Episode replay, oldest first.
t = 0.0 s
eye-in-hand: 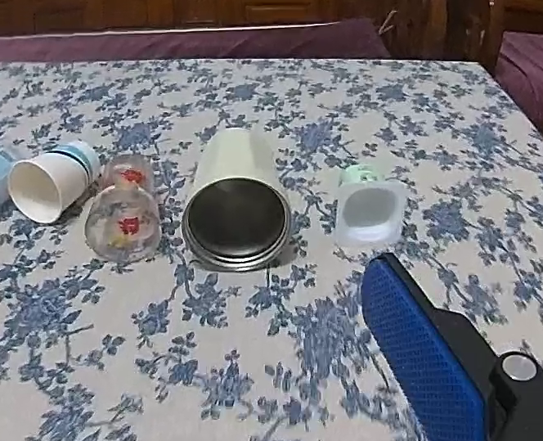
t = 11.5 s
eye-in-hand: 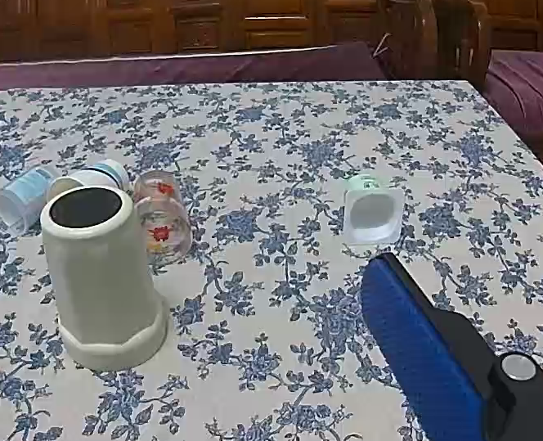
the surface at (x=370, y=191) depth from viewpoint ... 50.8 centimetres
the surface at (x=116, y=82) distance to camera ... 130.6 centimetres
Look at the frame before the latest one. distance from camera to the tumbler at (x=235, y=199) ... 41.3 centimetres
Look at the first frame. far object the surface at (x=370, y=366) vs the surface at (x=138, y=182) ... the surface at (x=138, y=182)
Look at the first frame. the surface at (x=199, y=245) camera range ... 41.9 centimetres
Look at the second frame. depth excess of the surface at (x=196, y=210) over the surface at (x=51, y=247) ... 25.7 centimetres
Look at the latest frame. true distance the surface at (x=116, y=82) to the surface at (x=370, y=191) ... 101.9 centimetres
